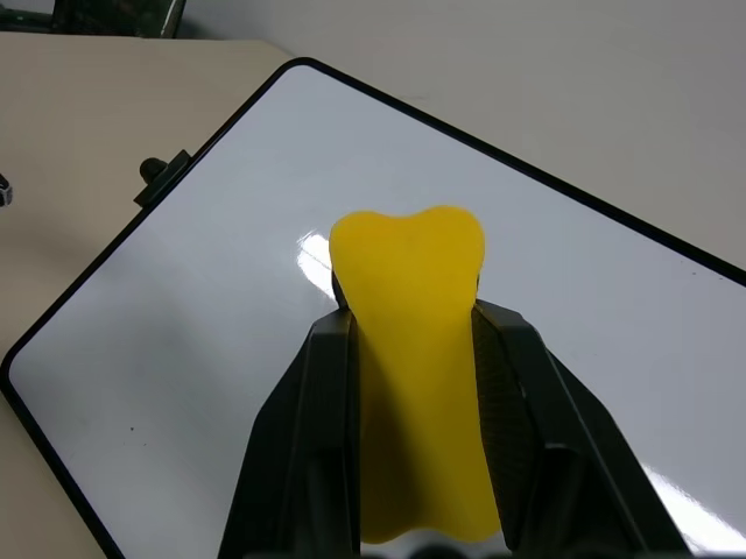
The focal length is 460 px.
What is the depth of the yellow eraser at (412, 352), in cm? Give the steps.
Actual span: about 6.4 cm
Opposite edges: (405, 216), (422, 527)
Span in pixels = sqrt((422 - 405)^2 + (527 - 216)^2) = 311 px
Depth = focal length * actual span / span in pixels = 460 * 6.4 / 311 = 9.5 cm
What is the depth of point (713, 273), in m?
0.152
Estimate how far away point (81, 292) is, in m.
0.203
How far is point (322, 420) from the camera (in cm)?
6.4
